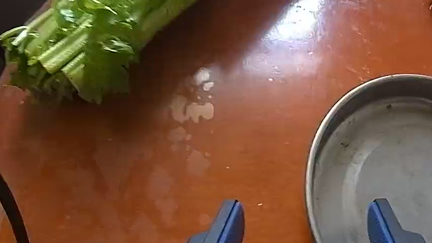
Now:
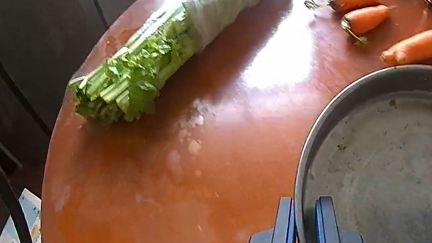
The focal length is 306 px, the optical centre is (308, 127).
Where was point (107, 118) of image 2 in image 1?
[55, 93]
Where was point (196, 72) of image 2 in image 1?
[203, 25]
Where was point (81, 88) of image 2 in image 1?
[16, 45]
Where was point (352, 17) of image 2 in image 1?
out of view
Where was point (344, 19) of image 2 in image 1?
out of view
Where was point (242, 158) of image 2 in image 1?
[286, 196]
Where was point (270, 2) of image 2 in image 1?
out of view
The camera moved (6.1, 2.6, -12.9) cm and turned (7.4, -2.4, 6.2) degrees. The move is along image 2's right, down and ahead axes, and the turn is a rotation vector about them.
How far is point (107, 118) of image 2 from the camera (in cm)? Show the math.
Match in image 1: (55, 93)
Lens distortion: too large to triangulate
Estimated depth ≈ 29.2 cm
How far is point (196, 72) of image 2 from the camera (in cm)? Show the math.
Match in image 1: (203, 25)
Lens distortion: too large to triangulate
Estimated depth ≈ 35.0 cm
